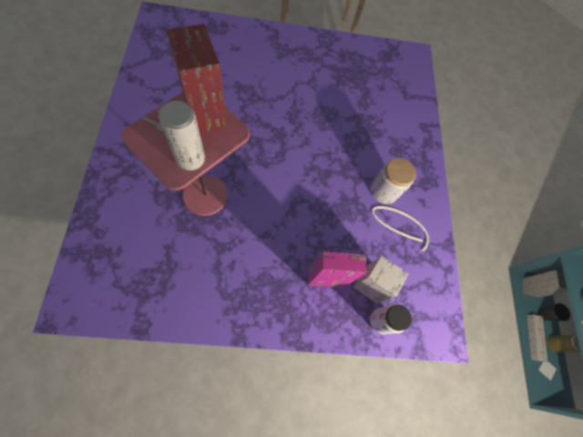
depth check: the jar at (393, 180) vs the spot at (479, 315), which is farther
Use a full sentence.
When the jar at (393, 180) and the spot at (479, 315) are compared by camera distance, the farther is the spot at (479, 315).
is the camera less than 400 millimetres away from the spot at (219, 208)
No.
Determine whether the spot at (557, 339) or the box at (336, 269) is closer to the camera. Use a full sentence.
Depth-wise, of the spot at (557, 339) and the box at (336, 269), the nearer is the box at (336, 269).
Hey, which is nearer the camera, the spot at (305, 261) or the can at (182, 134)? Use a full sentence.
Between the spot at (305, 261) and the can at (182, 134), the one closer to the camera is the can at (182, 134).
